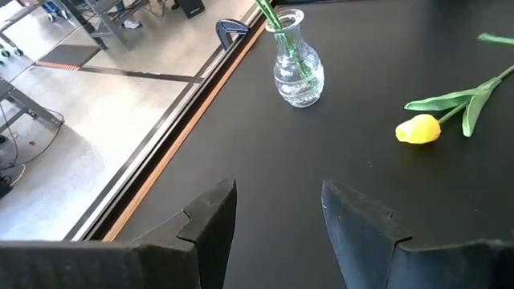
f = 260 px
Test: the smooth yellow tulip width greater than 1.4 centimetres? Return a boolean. true
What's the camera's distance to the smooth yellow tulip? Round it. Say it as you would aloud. twenty-nine centimetres
